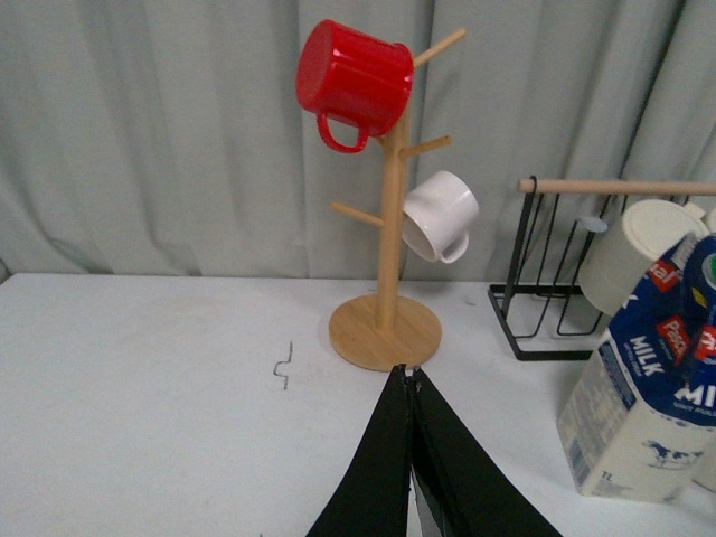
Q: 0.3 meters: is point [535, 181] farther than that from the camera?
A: yes
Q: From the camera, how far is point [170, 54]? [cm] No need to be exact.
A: 42 centimeters from the camera.
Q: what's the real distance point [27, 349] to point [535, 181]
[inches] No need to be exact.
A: Best guess: 22 inches.
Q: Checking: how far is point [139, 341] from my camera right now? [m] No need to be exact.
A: Close to 0.50 meters.
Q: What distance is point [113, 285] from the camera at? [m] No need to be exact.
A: Somewhere near 0.59 meters.
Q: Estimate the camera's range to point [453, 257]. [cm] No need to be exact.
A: Around 48 centimeters.
